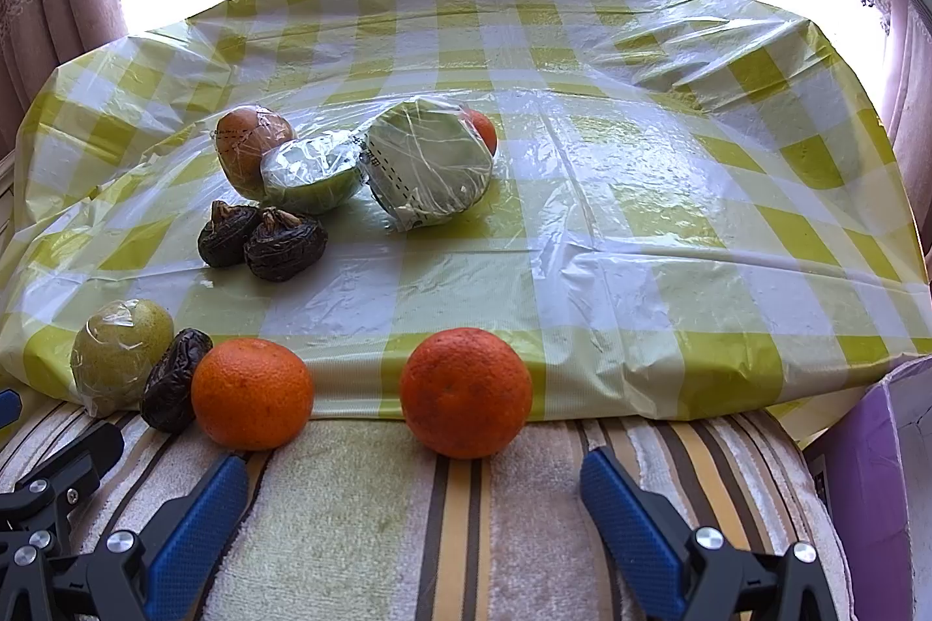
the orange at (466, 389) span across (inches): 1.4
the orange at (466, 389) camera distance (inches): 4.1
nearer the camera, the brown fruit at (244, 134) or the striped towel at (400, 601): striped towel
